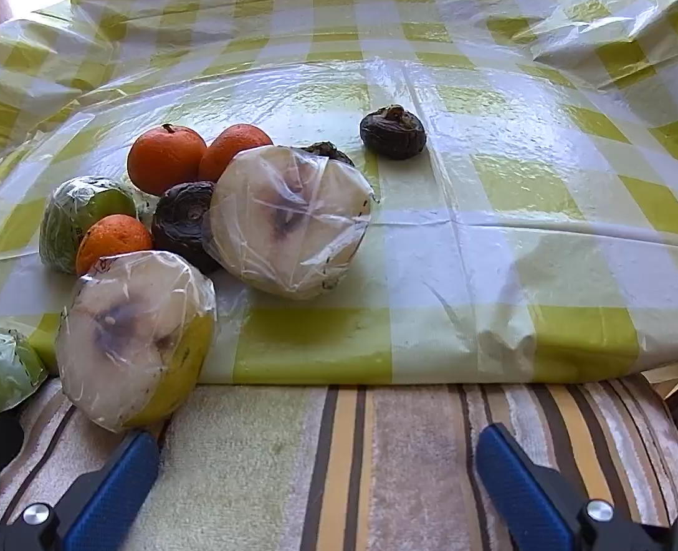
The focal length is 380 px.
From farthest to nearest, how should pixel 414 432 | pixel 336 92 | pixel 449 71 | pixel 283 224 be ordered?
pixel 449 71 → pixel 336 92 → pixel 283 224 → pixel 414 432

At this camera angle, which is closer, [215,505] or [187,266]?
[215,505]

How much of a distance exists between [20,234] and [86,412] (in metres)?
0.197

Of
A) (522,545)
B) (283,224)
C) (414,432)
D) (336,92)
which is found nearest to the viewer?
(522,545)

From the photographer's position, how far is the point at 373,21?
1.416 feet

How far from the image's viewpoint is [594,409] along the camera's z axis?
121 millimetres

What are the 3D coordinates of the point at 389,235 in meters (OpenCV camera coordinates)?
(0.023, -0.018, 0.171)

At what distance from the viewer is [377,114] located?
208 mm

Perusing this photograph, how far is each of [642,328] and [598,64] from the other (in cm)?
35.5

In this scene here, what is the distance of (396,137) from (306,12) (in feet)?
1.295

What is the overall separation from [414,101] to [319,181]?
0.541 feet

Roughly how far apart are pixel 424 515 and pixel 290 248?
0.316ft

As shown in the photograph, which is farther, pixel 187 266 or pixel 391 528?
pixel 187 266

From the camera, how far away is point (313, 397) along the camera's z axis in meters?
0.124

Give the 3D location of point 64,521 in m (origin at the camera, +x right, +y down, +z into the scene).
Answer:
(-0.058, 0.050, 0.053)

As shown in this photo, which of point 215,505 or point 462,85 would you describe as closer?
point 215,505

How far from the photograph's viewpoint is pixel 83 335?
11.0 centimetres

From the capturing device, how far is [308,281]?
0.132m

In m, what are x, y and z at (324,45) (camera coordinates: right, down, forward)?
(-0.012, -0.265, 0.385)

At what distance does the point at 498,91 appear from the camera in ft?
0.944

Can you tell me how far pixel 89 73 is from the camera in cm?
41.0

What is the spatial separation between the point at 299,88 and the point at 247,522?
11.92 inches

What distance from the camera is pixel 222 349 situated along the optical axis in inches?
5.38
